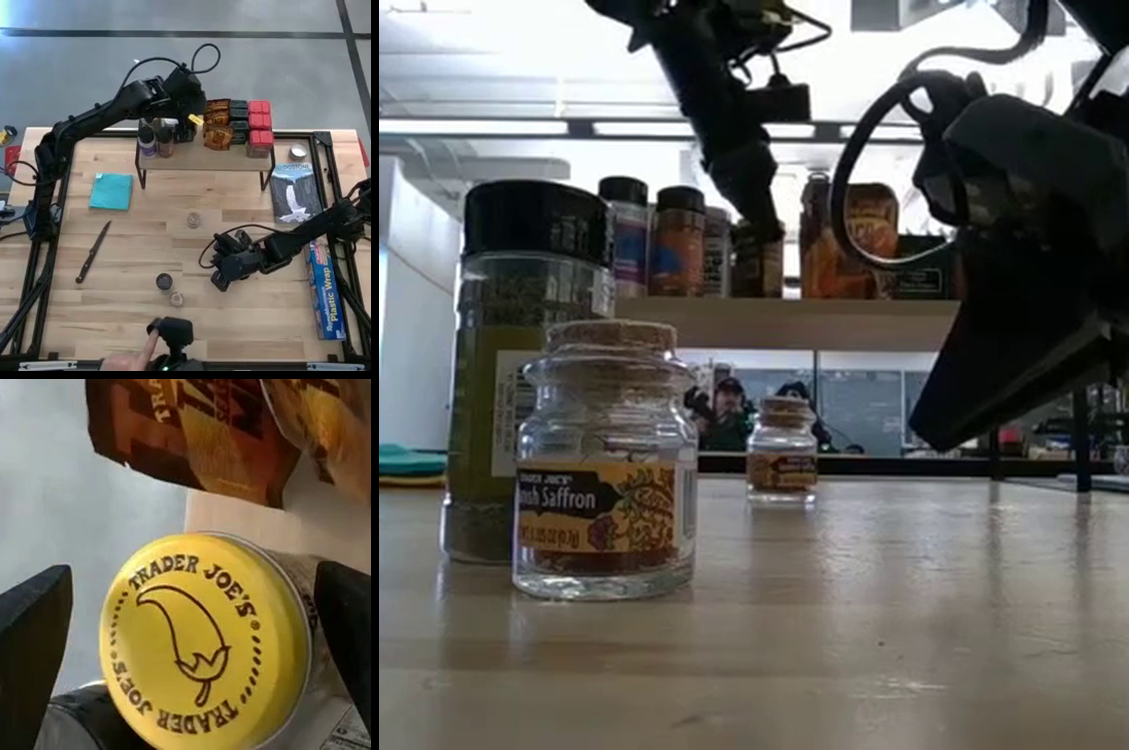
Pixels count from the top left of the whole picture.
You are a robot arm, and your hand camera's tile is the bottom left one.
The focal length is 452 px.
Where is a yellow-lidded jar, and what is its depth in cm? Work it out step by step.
Location: (202, 639)
Endpoints: (101, 641), (311, 641)
Apparent span = 311 - 101 = 210 px
Actual span: about 4.5 cm
Distance from the camera = focal length * actual span / apparent span = 452 * 4.5 / 210 = 9.7 cm
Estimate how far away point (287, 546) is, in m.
0.20
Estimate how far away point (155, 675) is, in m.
0.10
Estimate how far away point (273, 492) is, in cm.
18.6
